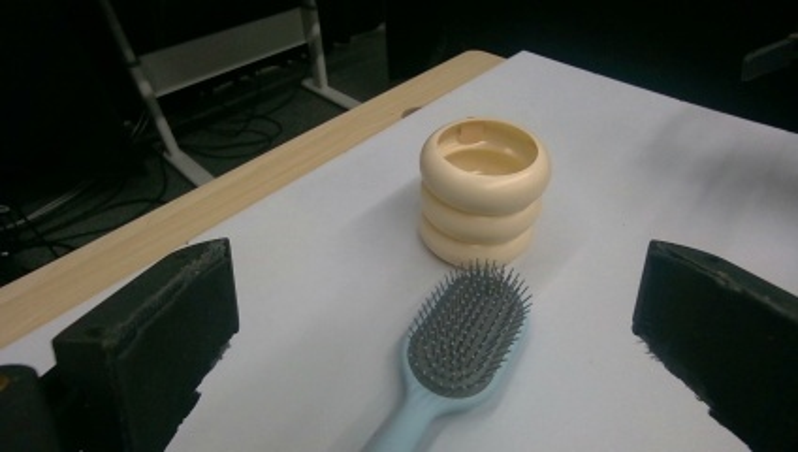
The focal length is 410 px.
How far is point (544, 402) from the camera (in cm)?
28.0
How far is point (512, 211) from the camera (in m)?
0.31
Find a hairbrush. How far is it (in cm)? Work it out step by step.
Pixel: (469, 324)
Edges: (403, 341), (495, 387)
Apparent size = sqrt((495 - 403)**2 + (387 - 341)**2) = 103 px
Physical size ~ 7.0 cm
Depth = focal length * physical size / apparent size = 410 * 7.0 / 103 = 27.9 cm
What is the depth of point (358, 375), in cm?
29.4
